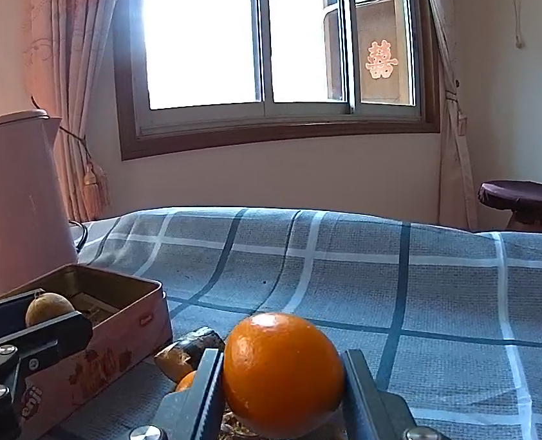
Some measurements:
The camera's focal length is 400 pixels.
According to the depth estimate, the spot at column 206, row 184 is 1.41m from the camera.
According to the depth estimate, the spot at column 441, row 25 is 1.99m from the camera.
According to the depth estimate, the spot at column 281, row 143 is 1.58m from the camera.
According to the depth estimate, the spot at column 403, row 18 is 2.08m from the camera.
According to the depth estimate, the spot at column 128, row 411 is 0.24m from the camera.
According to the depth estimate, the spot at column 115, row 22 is 1.11m from the camera.
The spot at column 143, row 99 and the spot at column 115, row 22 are 0.29m apart.
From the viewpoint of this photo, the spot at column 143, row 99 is 1.26m away.
